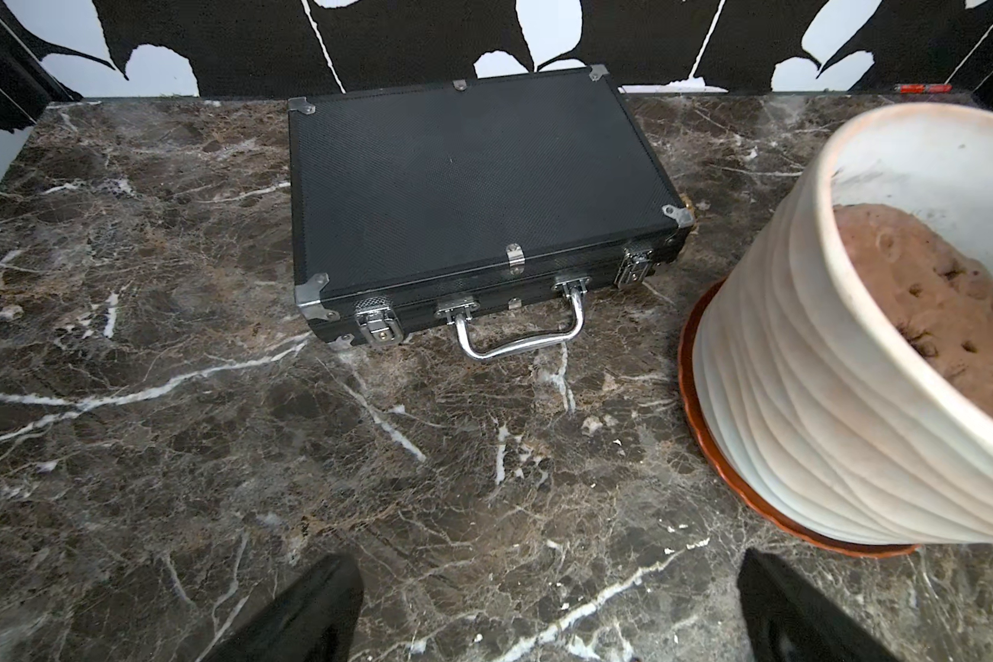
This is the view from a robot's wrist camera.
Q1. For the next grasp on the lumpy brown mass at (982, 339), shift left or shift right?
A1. The lumpy brown mass at (982, 339)? right.

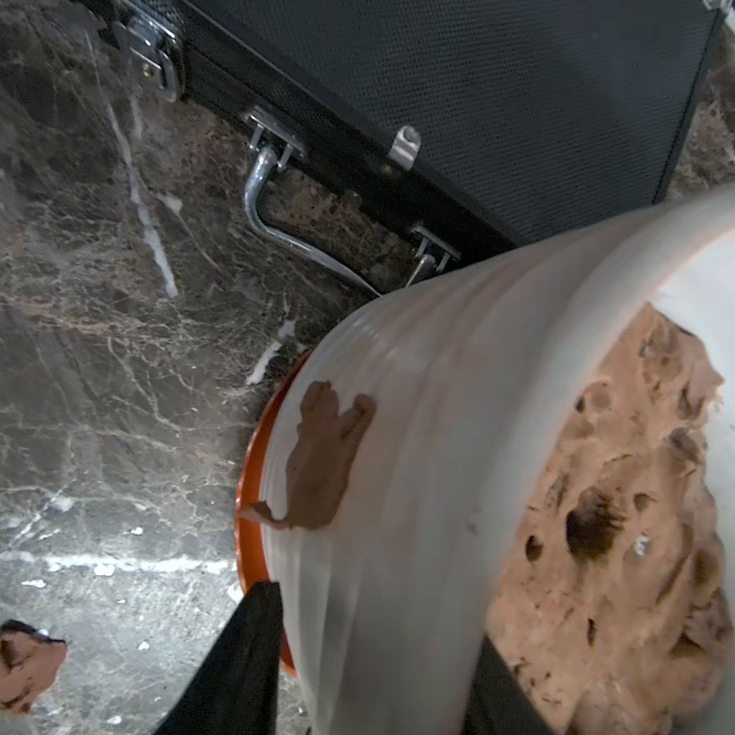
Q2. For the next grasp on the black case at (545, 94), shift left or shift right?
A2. The black case at (545, 94)? right.

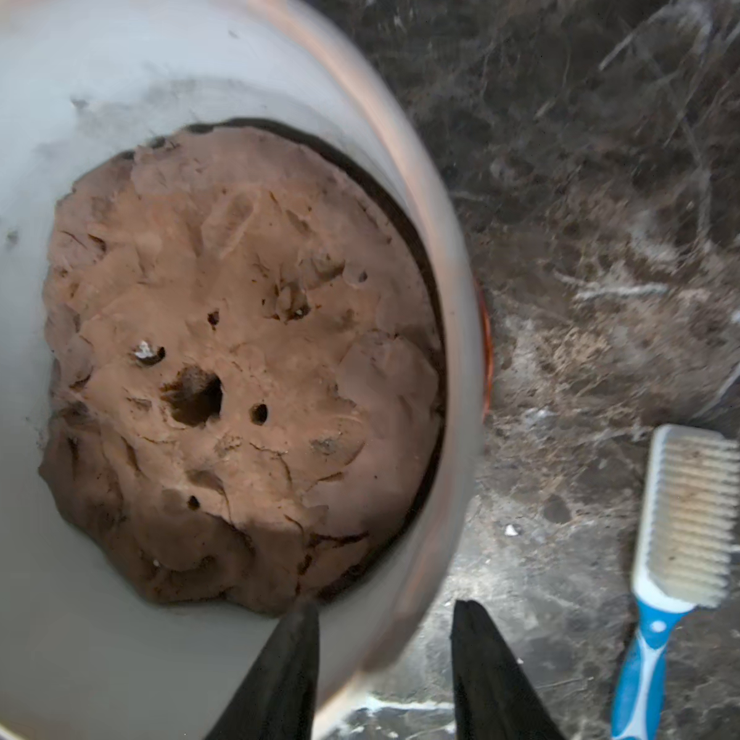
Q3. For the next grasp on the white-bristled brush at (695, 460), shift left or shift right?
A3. The white-bristled brush at (695, 460)? right.

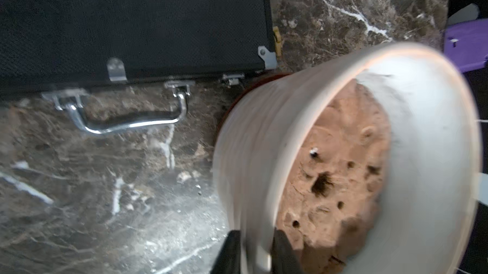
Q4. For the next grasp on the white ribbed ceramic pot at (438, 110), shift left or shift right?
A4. The white ribbed ceramic pot at (438, 110)? right.

